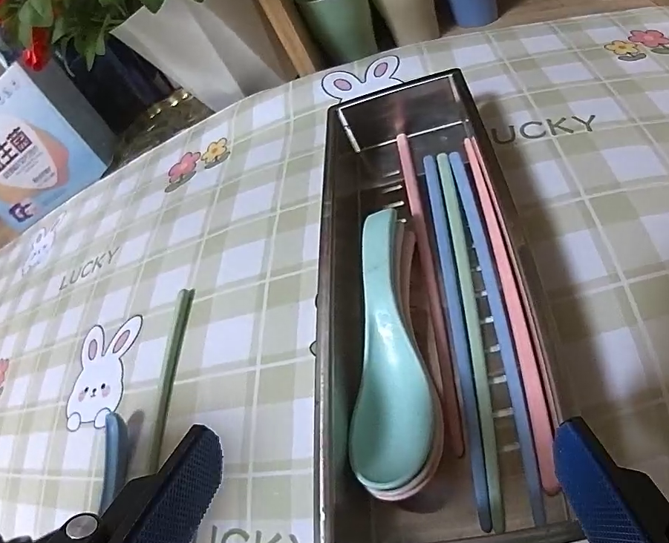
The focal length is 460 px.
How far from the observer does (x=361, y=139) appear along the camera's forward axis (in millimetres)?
331

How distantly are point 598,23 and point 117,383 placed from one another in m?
0.522

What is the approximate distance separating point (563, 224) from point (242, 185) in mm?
254

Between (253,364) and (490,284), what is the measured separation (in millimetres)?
137

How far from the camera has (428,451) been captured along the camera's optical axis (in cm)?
15.7

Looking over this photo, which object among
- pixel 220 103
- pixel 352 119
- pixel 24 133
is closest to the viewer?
pixel 352 119

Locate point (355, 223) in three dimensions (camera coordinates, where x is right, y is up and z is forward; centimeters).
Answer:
(1.2, 2.8, 26.9)

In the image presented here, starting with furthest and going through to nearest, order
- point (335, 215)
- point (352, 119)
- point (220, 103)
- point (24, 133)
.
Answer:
point (24, 133)
point (220, 103)
point (352, 119)
point (335, 215)

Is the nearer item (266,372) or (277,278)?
(266,372)

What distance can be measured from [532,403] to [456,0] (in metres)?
0.453

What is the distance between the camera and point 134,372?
0.295 meters

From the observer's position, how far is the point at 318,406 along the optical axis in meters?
0.175

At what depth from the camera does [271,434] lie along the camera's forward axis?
223 millimetres

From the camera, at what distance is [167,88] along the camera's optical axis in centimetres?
72.0

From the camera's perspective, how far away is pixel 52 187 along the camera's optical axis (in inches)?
25.29

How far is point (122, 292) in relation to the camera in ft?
1.183

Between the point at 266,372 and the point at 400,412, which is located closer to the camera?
the point at 400,412

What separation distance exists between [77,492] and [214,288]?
17.5 cm

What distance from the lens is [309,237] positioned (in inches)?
11.83

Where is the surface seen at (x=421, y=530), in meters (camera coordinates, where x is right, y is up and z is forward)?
(0.034, -0.106, 0.165)

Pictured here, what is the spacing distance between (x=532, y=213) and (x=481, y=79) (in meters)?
0.164

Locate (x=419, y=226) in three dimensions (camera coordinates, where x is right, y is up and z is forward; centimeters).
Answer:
(4.8, 2.6, 25.8)

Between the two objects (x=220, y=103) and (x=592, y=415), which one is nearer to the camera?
(x=592, y=415)
